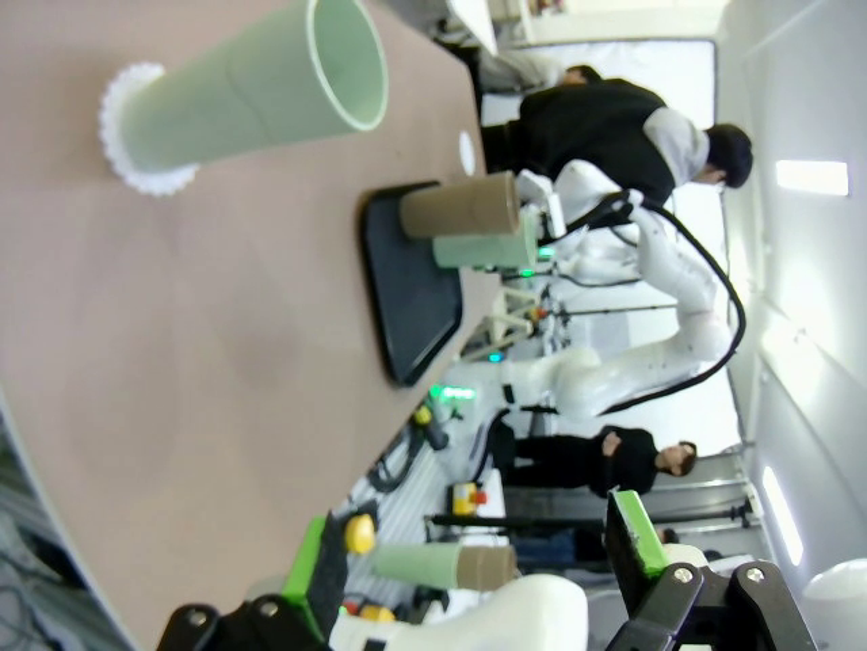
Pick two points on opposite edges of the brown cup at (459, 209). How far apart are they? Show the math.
True size: about 6.0 cm
Endpoints: (455, 185), (463, 233)
Apparent size = sqrt((463 - 455)^2 + (233 - 185)^2) = 49 px
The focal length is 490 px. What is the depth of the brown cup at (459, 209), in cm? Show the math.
Depth = focal length * true size / apparent size = 490 * 6.0 / 49 = 60.0 cm
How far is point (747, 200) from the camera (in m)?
3.220
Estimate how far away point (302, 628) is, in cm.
8.4
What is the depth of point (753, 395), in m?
3.641
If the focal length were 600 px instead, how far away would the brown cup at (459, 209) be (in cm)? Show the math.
Depth = focal length * true size / apparent size = 600 * 6.0 / 49 = 73.5 cm
